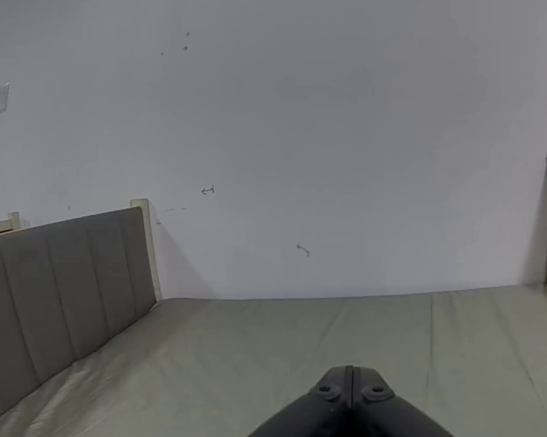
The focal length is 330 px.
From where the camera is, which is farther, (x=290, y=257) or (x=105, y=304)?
(x=290, y=257)

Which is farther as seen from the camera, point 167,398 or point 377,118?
point 377,118

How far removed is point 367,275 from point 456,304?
0.327m

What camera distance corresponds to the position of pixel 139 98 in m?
1.212

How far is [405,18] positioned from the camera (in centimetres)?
95.7

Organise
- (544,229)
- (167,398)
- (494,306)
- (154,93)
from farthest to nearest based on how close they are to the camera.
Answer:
(154,93) → (544,229) → (494,306) → (167,398)

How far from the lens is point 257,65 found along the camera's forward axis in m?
1.098

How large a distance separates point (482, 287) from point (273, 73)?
1.090 m

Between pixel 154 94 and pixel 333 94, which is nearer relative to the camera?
pixel 333 94

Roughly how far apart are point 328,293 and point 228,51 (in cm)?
95.2

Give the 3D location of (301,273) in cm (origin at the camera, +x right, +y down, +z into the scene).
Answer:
(9.6, 19.5, 115.2)

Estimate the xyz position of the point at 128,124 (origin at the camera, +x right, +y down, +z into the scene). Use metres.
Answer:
(-0.595, -0.369, 1.234)

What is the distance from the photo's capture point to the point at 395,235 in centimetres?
106.4

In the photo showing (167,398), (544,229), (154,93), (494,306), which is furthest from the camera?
(154,93)

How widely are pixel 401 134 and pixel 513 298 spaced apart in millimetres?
672

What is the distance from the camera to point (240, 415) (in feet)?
1.758

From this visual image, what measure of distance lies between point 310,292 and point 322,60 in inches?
32.13

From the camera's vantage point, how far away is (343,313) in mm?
949

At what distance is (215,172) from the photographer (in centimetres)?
117.8

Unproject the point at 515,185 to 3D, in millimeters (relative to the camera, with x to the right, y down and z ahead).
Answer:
(846, -127, 942)

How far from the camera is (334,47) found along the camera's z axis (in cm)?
103.0

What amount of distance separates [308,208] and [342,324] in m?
0.418

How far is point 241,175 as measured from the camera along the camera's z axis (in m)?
1.158
